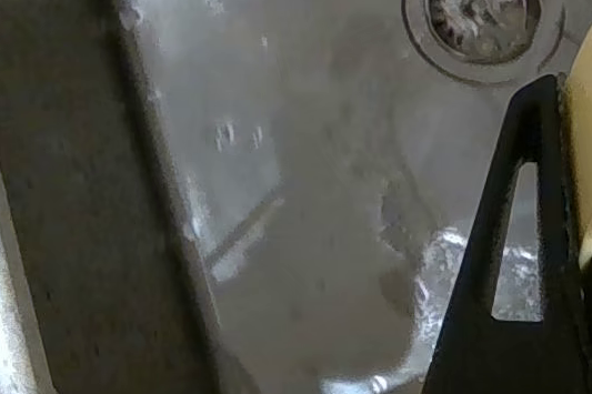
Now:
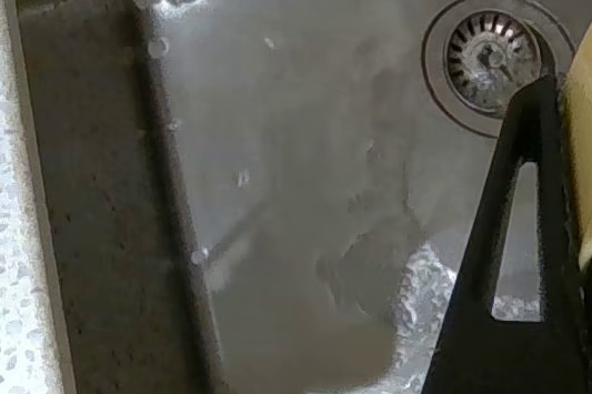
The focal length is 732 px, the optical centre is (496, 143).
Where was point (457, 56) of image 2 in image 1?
[439, 5]
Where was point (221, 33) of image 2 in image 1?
[195, 0]
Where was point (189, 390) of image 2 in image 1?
[186, 357]
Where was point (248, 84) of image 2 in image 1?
[227, 49]
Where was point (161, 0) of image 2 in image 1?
out of view
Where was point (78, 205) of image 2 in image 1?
[40, 171]
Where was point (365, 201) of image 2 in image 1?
[356, 159]
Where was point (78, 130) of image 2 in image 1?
[38, 97]
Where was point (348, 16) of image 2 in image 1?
out of view
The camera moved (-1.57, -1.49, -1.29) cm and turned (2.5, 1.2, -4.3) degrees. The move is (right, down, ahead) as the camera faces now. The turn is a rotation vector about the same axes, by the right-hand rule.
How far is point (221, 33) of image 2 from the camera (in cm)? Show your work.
Match in image 1: (195, 0)
Lens distortion: small
Without the rotation = (195, 0) rotated by (-2.5, -1.2, 4.3) degrees = (190, 9)
Disparity in x = 190 − 221 = -31 px
Pixels from centre = 190 − 496 = -306 px
Depth = (focal length × move right − pixels from centre × move ahead) ÷ disparity = (732 × (-1.57) − (-306) × (-1.29)) ÷ (-31) = (-1149.24 − 394.74) ÷ (-31) = -1543.98 ÷ (-31) = 49.8 cm
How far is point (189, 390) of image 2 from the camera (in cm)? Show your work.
Match in image 1: (186, 357)
Lens distortion: small
Without the rotation = (186, 357) rotated by (-2.5, -1.2, 4.3) degrees = (147, 369)
Disparity in x = 147 − 189 = -42 px
Pixels from centre = 147 − 496 = -349 px
Depth = (focal length × move right − pixels from centre × move ahead) ÷ disparity = (732 × (-1.57) − (-349) × (-1.29)) ÷ (-42) = (-1149.24 − 450.21) ÷ (-42) = -1599.45 ÷ (-42) = 38.1 cm
